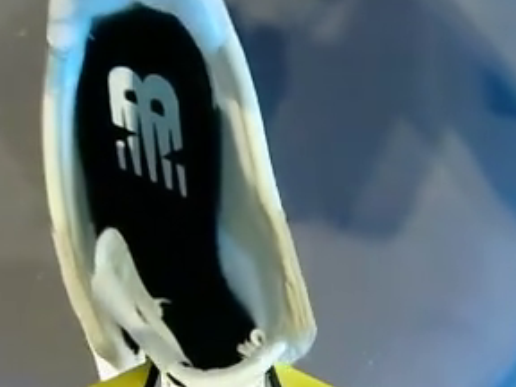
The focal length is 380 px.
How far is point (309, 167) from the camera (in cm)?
21.4
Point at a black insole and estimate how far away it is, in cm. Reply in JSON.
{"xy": [147, 124], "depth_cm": 15.4}
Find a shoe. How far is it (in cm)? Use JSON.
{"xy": [147, 187], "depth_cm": 16.5}
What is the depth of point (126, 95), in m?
0.149
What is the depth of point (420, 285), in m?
0.254
